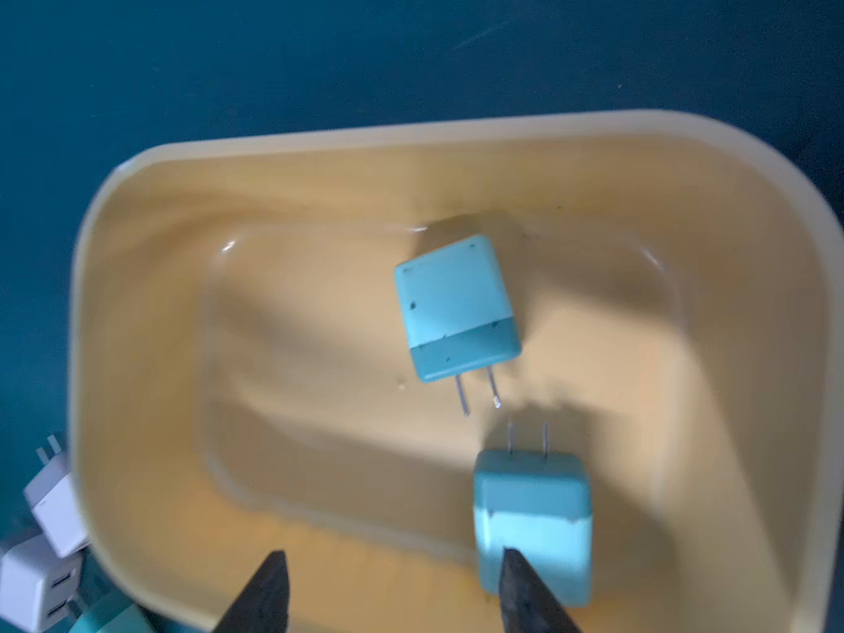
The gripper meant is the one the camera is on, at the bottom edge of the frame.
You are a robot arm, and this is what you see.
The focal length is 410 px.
1. Project the fingertip-to-teal plug @ (533, 504) vector onto the approach axis: how long is it?
4.8 cm
2. how much left or right till im lined up with the yellow bin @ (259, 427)
left: 7.0 cm
3. Hey, is the hand aimed at the teal plug @ (533, 504) to within about 4 cm? (yes/no)
no
4. Question for the scene: gripper goes 22 cm ahead in its facing direction — is the yellow bin still beyond it? (yes/no)
no
